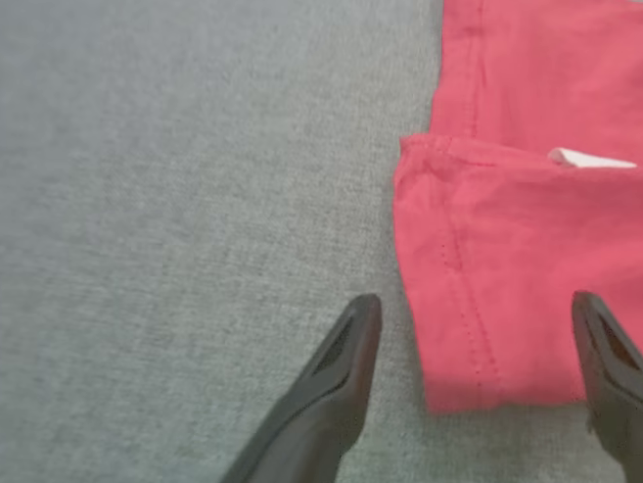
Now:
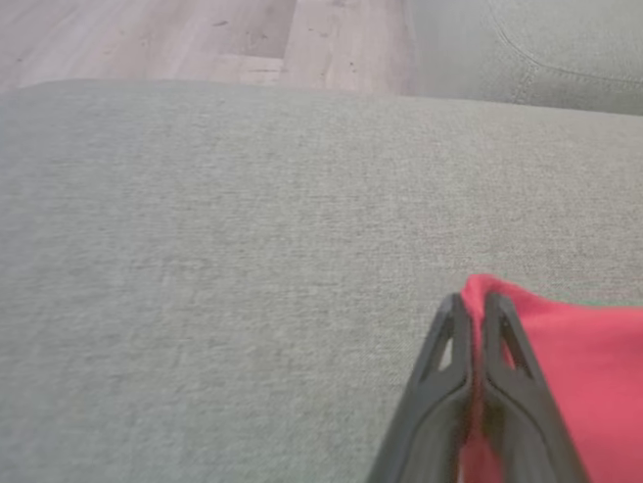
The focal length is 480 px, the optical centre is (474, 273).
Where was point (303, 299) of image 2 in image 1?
[404, 6]
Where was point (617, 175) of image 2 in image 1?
out of view
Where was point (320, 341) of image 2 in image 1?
[414, 26]
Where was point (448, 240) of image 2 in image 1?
hidden
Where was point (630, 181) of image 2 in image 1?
out of view
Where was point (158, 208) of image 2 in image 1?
out of view
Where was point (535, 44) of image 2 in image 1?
out of view
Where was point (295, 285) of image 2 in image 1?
out of view
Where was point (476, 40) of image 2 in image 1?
out of view
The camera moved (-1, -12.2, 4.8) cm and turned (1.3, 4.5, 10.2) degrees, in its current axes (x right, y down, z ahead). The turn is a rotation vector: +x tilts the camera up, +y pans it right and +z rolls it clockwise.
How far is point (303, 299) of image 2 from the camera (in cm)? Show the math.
In image 1: (404, 6)
Lens distortion: small
With the camera's turn undone = (404, 6) rotated by (-1.3, -4.5, -10.2) degrees = (320, 35)
Parallax in y = 35 − 299 = -264 px
Pixels from centre = 35 − 273 = -238 px
Depth = (focal length × move down − pixels from centre × move ahead) ÷ parallax = (480 × (-12.2) − (-238) × 4.8) ÷ (-264) = (-5856 − (-1142.4)) ÷ (-264) = -4713.6 ÷ (-264) = 17.9 cm
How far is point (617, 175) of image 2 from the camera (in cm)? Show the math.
In image 1: out of view, so can't triangulate
Depth by eye ≈ 26.6 cm
